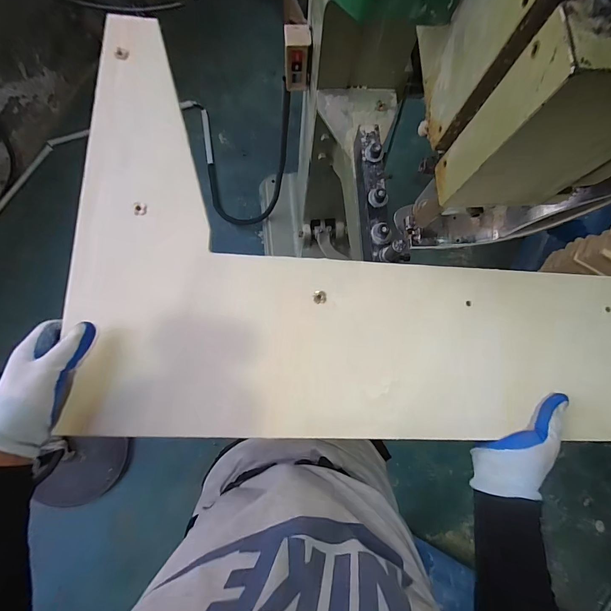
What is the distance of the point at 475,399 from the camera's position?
418mm

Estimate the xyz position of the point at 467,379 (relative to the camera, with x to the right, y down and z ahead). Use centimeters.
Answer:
(21.1, 9.7, 42.3)

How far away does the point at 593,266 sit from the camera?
0.923 m

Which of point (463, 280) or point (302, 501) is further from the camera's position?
point (463, 280)

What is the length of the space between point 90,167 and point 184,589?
0.453m

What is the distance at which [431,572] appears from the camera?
3.646 ft

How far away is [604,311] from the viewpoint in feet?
1.451

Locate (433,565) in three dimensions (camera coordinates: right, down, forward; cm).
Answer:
(44.9, 90.6, 112.1)

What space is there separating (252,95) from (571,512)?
228.8 centimetres

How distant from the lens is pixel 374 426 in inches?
15.85

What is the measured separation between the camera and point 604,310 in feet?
1.452

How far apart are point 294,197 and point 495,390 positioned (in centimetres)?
114.0

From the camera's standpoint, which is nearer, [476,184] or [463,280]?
[476,184]

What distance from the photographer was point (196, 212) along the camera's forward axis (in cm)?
42.3

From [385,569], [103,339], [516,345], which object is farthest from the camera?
[516,345]

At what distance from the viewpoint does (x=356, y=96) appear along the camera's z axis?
0.648 m

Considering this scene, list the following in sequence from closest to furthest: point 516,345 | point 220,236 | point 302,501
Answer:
point 302,501 < point 516,345 < point 220,236

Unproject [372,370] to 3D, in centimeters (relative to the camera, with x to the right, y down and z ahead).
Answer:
(8.5, 8.2, 41.3)

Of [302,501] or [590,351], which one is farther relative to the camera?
[590,351]

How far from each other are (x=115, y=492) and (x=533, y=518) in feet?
4.752

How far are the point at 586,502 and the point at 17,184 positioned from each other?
276.2 centimetres

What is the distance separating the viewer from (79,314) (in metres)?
0.393

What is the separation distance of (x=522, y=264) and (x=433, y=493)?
3.391ft
